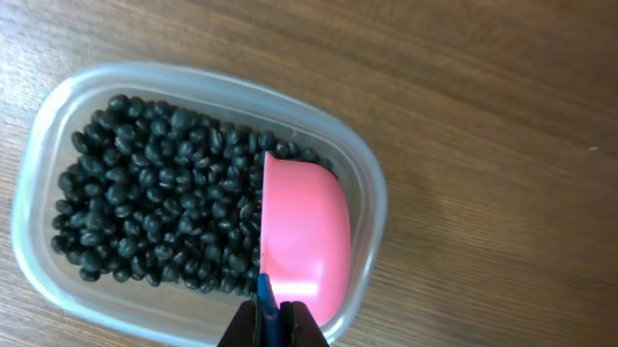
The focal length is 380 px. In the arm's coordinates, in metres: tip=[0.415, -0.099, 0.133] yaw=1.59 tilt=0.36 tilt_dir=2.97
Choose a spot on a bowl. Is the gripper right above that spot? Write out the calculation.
Bowl: pixel (164, 314)
Where the gripper would land: (262, 232)
Gap right in the image ≈ -0.047 m
Gap up in the image ≈ -0.034 m
Image right, in the arm's axes = (cos(yaw), sin(yaw)) = (cos(1.59), sin(1.59)) = (-0.019, 1.000)
Image up, in the arm's axes = (-sin(yaw), cos(yaw)) = (-1.000, -0.019)
Move = gap right * image right + gap up * image up = -0.047 * (-0.019, 1.000) + (-0.034) * (-1.000, -0.019) = (0.035, -0.046) m
New position = tip + move = (0.415, -0.099) + (0.035, -0.046) = (0.450, -0.145) m
Length of the move = sqrt(0.035^2 + (-0.046)^2) = 0.058 m
Lined up (within 0.02 m)? 0.058 >= 0.02, so no
